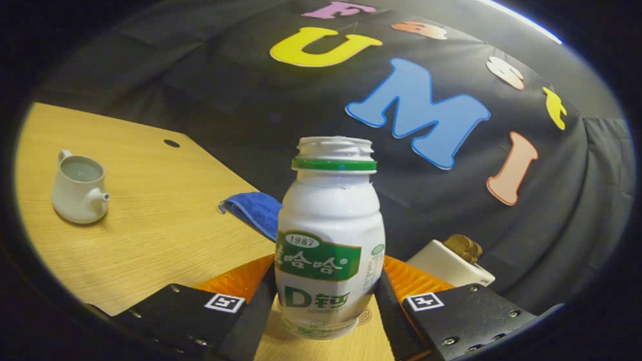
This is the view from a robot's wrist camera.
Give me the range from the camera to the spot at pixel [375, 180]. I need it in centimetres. 49.4 centimetres, roughly.
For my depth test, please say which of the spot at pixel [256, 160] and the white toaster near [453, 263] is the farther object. It would be the spot at pixel [256, 160].
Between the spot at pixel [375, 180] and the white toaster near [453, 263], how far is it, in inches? roughly 12.3 inches
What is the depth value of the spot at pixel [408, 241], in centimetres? It's 49.0 centimetres away.
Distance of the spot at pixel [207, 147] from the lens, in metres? Its depth is about 0.536 metres.
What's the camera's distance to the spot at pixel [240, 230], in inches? It's roughly 12.4 inches from the lens.
